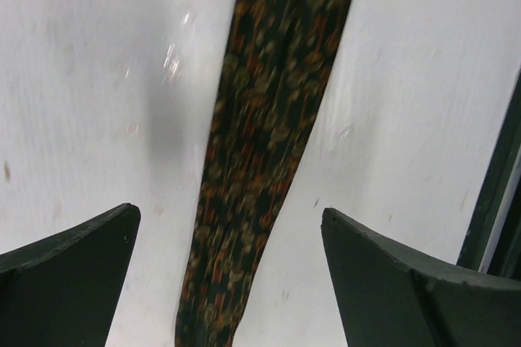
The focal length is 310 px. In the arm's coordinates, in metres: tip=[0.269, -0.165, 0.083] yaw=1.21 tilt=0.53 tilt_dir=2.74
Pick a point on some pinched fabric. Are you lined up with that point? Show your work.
Pinched fabric: pixel (284, 37)
Spot straight below the gripper: (230, 164)
Gap right in the image ≈ 0.034 m
Gap up in the image ≈ 0.081 m
Image right, in the arm's axes = (cos(yaw), sin(yaw)) = (cos(1.21), sin(1.21)) = (0.353, 0.936)
Image up, in the arm's axes = (-sin(yaw), cos(yaw)) = (-0.936, 0.353)
Move = gap right · image right + gap up · image up = 0.034 · (0.353, 0.936) + 0.081 · (-0.936, 0.353) = (-0.064, 0.060) m
New position = tip + move = (0.269, -0.165) + (-0.064, 0.060) = (0.205, -0.105) m
Distance to move = √((-0.064)² + 0.060²) = 0.088 m
Lined up (within 0.02 m)? 0.088 ≥ 0.02, so no
